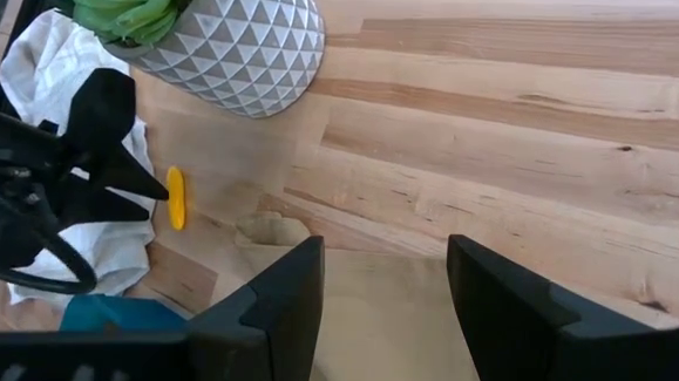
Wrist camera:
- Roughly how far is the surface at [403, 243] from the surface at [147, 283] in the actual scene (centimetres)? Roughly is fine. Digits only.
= 27
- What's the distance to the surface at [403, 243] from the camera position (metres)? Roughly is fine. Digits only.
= 0.27
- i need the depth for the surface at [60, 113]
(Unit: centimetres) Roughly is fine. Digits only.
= 46
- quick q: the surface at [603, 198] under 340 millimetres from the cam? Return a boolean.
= True
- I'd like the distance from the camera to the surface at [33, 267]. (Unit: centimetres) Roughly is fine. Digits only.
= 40
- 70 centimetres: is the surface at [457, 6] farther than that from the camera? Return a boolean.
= False
